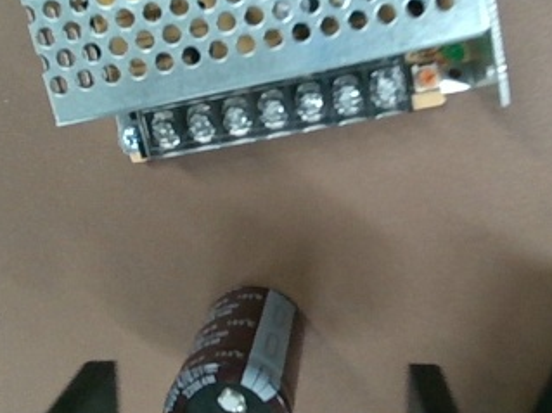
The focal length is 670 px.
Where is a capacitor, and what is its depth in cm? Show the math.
Pixel: (237, 379)
Edge pixels: (179, 372), (293, 385)
Size in the image = sqrt((293 - 179)**2 + (385 - 372)**2) = 115 px
Actual size ~ 2.6 cm
Depth = focal length * actual size / size in the image = 670 * 2.6 / 115 = 15.1 cm
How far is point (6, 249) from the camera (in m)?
0.20
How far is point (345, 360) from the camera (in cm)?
19.7
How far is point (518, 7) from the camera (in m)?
0.17
